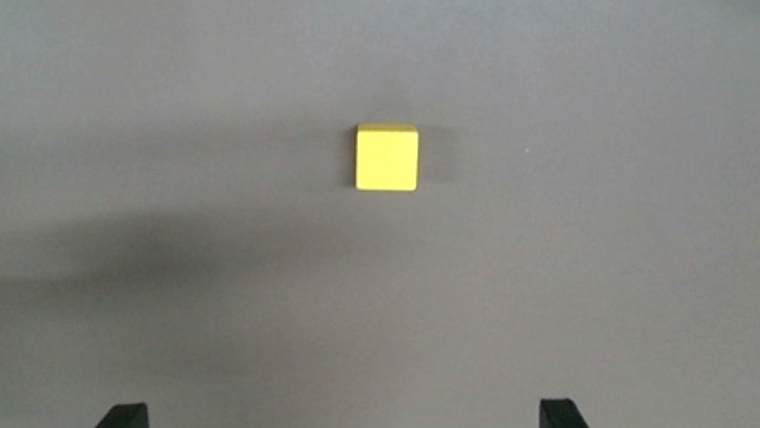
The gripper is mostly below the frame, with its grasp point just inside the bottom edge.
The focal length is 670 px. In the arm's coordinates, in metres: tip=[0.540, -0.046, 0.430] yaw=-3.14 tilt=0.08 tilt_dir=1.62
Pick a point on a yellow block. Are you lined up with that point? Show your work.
Yellow block: pixel (387, 148)
Where the gripper would land: (369, 154)
Error right in the image ≈ 0.015 m
Error up in the image ≈ 0.006 m
Image right, in the arm's axes = (cos(yaw), sin(yaw)) = (cos(-3.14), sin(-3.14)) = (-1.000, -0.002)
Image up, in the arm's axes = (-sin(yaw), cos(yaw)) = (0.002, -1.000)
Move = error right × image right + error up × image up = 0.015 × (-1.000, -0.002) + 0.006 × (0.002, -1.000) = (-0.015, -0.006) m
Target = tip + move = (0.540, -0.046) + (-0.015, -0.006) = (0.525, -0.052) m
Distance to move = √((-0.015)² + (-0.006)²) = 0.016 m
Lined up (within 0.02 m)? 0.016 < 0.02, so yes
